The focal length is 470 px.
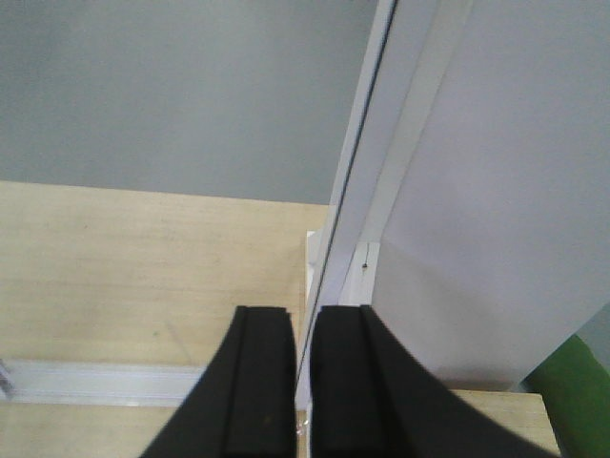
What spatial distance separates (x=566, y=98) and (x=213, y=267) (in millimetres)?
964

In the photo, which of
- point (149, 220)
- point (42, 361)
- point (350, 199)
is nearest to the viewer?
point (350, 199)

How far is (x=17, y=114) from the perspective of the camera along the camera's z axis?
5.315 ft

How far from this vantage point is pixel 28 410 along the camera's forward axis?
95.2cm

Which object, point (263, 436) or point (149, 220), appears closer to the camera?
point (263, 436)

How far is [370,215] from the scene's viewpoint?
56.6 centimetres

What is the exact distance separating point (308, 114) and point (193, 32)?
71.0 cm

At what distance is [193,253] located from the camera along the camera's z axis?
126.6 cm

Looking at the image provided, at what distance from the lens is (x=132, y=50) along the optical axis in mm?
1933

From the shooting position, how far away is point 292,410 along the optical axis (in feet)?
0.261

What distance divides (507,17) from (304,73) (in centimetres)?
160.8

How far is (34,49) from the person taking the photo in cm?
187.8

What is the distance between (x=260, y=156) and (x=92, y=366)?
0.832m

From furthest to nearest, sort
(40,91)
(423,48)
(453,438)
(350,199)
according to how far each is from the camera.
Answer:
1. (40,91)
2. (350,199)
3. (423,48)
4. (453,438)

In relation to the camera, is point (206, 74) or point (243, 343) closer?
point (243, 343)

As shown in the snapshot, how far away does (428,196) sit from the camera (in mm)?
551

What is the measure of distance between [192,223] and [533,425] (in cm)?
93.8

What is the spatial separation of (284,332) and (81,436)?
102.9 centimetres

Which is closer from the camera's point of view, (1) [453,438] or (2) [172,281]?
(1) [453,438]

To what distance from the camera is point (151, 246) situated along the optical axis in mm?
1260

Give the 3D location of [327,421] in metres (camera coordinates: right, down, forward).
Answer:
(0.003, 0.034, 0.077)

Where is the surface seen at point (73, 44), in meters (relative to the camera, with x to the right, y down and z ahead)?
(-0.934, -0.681, 1.921)

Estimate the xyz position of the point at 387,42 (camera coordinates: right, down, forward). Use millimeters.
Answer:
(68, -142, 396)
